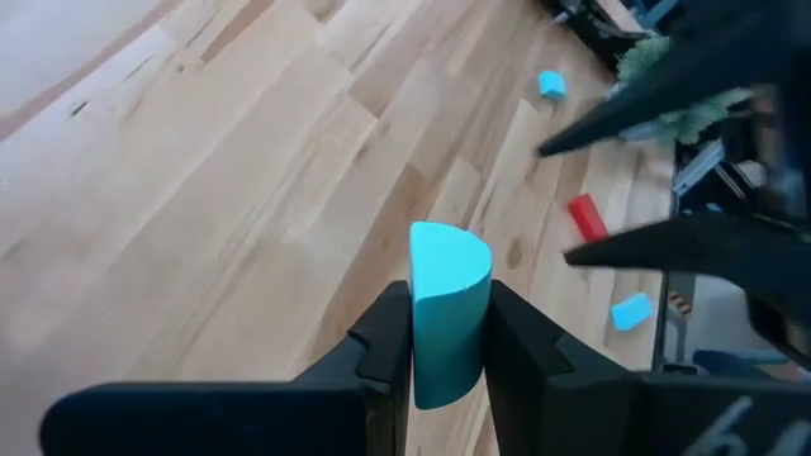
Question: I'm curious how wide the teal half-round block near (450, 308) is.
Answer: 1.7 centimetres

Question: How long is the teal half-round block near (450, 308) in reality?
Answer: 4.5 centimetres

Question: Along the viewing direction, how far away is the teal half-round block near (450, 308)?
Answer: 8.9 centimetres

